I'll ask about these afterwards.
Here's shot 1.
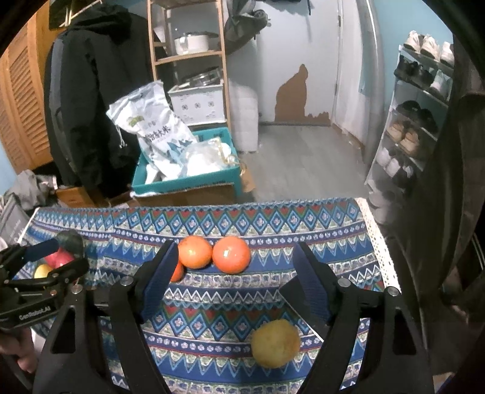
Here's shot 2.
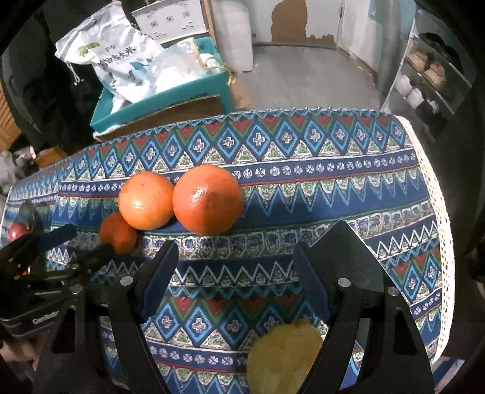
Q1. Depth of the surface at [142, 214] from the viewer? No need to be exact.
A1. Somewhere near 161 mm.

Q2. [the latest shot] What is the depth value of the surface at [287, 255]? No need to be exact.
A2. I'd say 180 mm.

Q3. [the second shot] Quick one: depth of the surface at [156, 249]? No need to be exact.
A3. Roughly 195 mm from the viewpoint.

